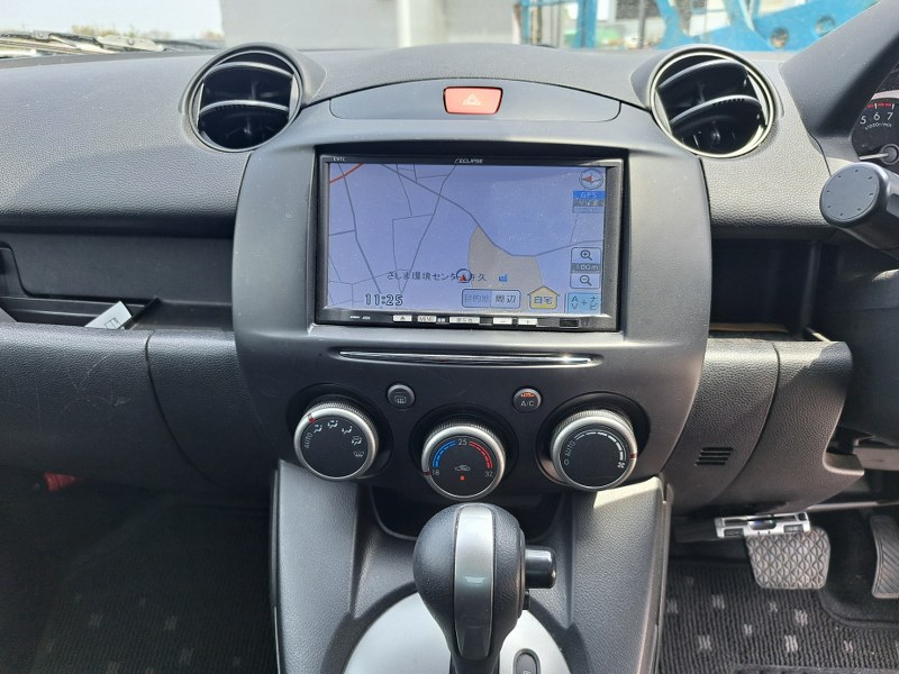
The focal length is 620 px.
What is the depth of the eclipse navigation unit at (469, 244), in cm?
35.9
